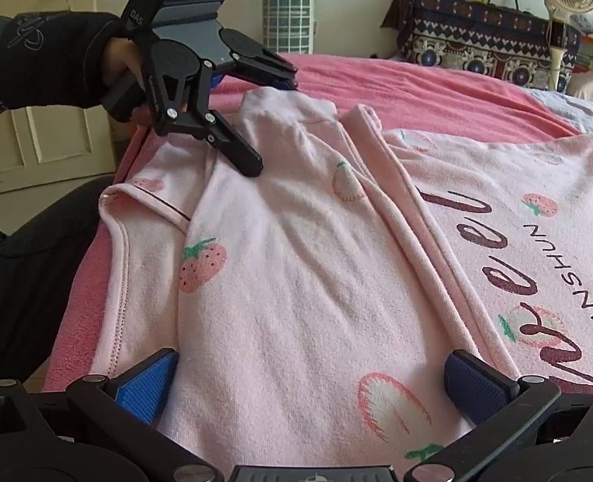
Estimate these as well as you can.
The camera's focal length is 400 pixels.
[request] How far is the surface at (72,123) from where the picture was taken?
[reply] Roughly 1.433 m
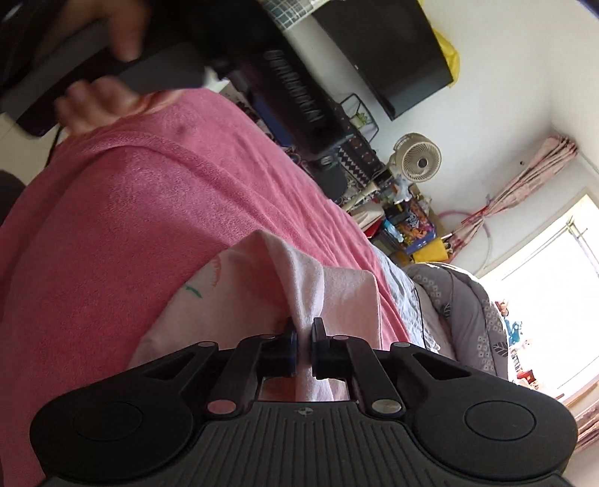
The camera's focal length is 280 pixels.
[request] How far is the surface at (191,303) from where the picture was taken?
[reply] Roughly 0.119 m
